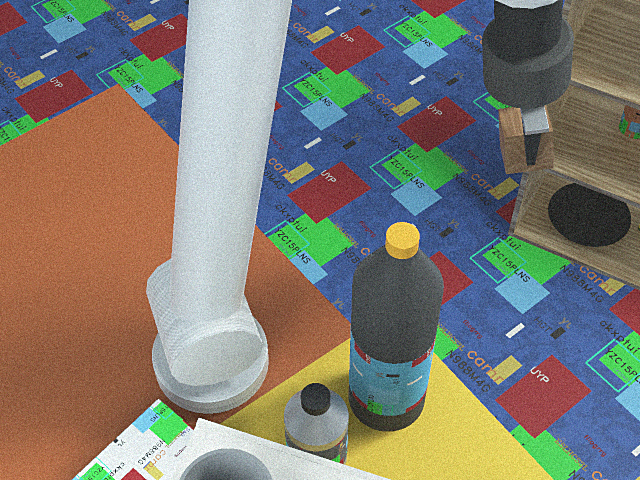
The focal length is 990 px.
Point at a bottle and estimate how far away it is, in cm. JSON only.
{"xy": [317, 423], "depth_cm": 99.4}
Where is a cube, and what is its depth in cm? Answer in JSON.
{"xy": [517, 145], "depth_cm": 101.3}
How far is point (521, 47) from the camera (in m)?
0.887
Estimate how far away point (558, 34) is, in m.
0.891
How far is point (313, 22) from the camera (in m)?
2.850
